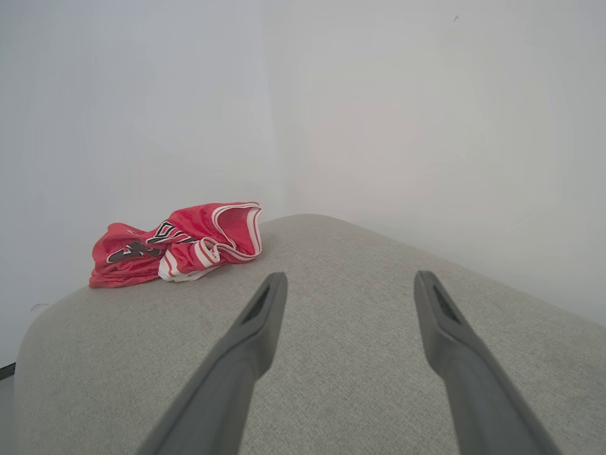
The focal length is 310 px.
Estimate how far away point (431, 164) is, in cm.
59.3
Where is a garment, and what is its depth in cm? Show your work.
Position in the image: (207, 236)
Edges: (95, 262), (258, 230)
Apparent size = √((258 - 95)² + (262 - 230)²) = 166 px
Real size ≈ 22.4 cm
Depth = focal length × real size / apparent size = 310 × 22.4 / 166 = 41.8 cm
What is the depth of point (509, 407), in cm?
6.0
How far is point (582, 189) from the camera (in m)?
0.439
